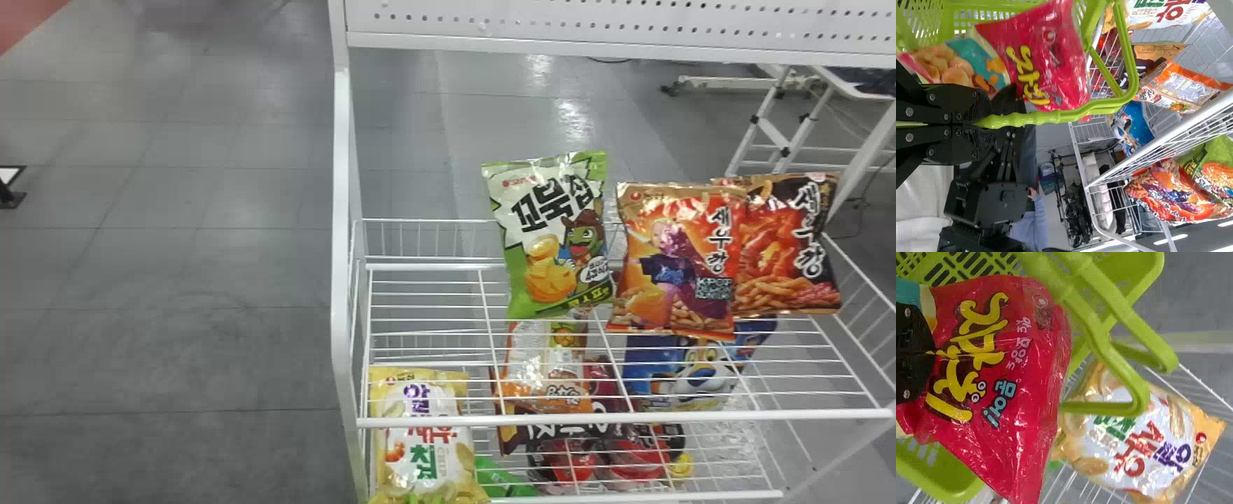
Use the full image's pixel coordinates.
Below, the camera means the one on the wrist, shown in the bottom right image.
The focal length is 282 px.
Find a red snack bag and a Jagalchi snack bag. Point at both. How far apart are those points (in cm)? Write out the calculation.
Red snack bag: pixel (1033, 336), depth ≈ 17.9 cm
Jagalchi snack bag: pixel (1005, 346), depth ≈ 18.0 cm
Offset in the image plane ≈ 1.9 cm
Depth offset = 18.0 - 17.9 = 0.1 cm
Straight-line distance = √(offset in the image plane² + depth offset²) = √(1.9² + 0.1²) = 1.9 cm
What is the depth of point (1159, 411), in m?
0.367
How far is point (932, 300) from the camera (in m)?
0.236
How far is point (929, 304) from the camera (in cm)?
22.9
